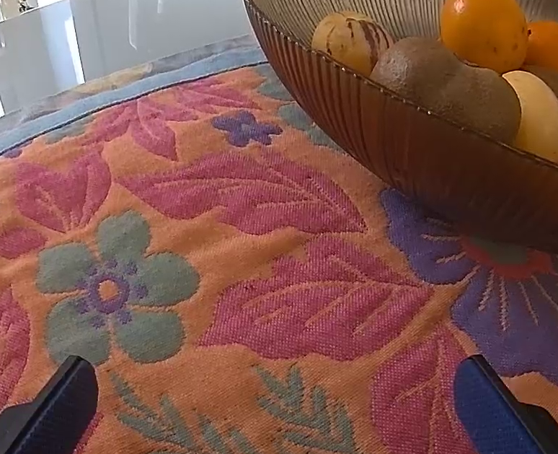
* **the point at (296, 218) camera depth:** 17.2 centimetres
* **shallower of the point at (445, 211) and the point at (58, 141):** The point at (445, 211)
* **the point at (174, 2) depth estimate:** 37.6 centimetres
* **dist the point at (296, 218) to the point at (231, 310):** 4.7 centimetres
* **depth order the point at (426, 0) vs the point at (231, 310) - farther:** The point at (426, 0)
